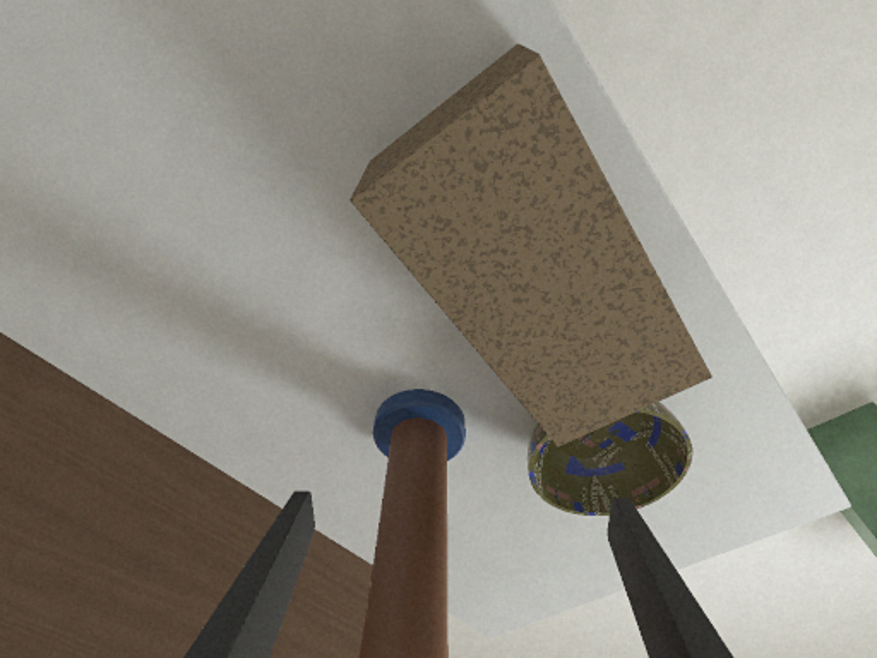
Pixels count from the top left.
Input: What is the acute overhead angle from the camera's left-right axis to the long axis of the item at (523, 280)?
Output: About 54 deg
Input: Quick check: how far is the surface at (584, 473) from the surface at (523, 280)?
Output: About 11.2 in
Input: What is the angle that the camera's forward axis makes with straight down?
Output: About 34 deg
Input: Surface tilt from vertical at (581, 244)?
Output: About 90 deg
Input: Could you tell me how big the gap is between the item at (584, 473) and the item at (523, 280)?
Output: About 0.3 in
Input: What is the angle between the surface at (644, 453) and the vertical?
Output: About 35 deg
